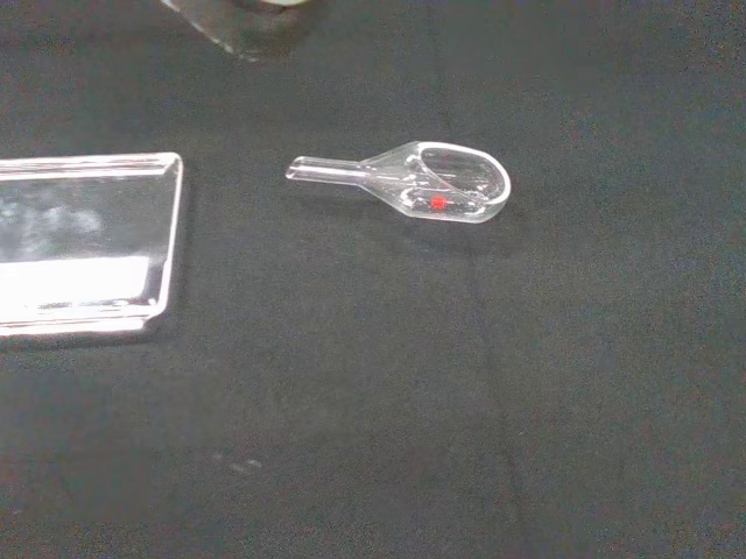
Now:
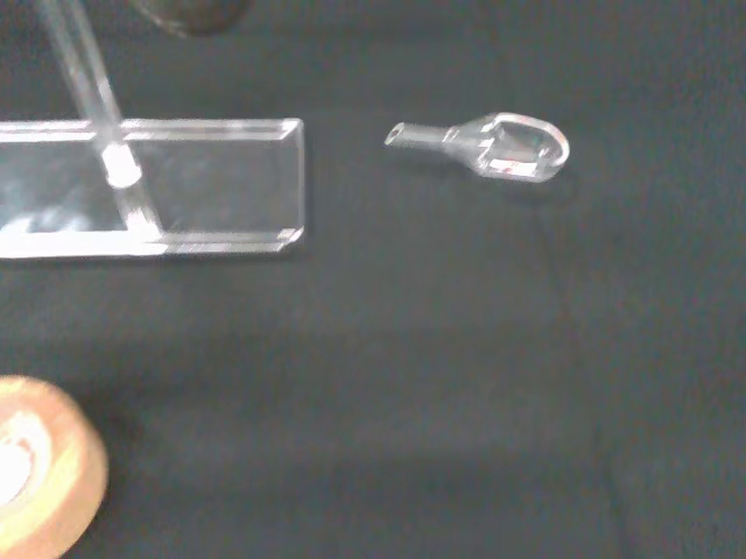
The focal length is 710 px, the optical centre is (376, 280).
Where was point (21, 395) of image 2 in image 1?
out of view
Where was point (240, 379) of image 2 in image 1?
[62, 517]
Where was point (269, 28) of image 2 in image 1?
[158, 35]
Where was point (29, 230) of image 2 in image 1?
out of view
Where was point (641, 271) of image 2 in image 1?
[602, 344]
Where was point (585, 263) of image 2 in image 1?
[530, 334]
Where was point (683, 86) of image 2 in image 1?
[659, 94]
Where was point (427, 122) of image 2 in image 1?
[341, 150]
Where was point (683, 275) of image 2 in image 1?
[656, 347]
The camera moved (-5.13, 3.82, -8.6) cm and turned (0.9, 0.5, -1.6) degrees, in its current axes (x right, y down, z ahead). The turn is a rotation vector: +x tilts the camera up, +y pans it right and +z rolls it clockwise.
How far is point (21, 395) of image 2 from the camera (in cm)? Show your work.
Same point in image 1: out of view, so can't triangulate
Estimated depth ≈ 29.3 cm
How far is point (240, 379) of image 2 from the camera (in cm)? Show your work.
Same point in image 1: (62, 517)
Lens distortion: small
Corrected for the turn = (62, 517) rotated by (-0.9, -0.5, 1.6) degrees = (46, 521)
Shift in x = 46 - 240 = -194 px
Pixels from centre = 46 - 376 = -330 px
Depth = (focal length · move right - pixels from centre · move ahead) / shift = (710 · (-5.13) - (-330) · (-8.6)) / (-194) = (-3642.3 - 2838) / (-194) = -6480.3 / (-194) = 33.4 cm
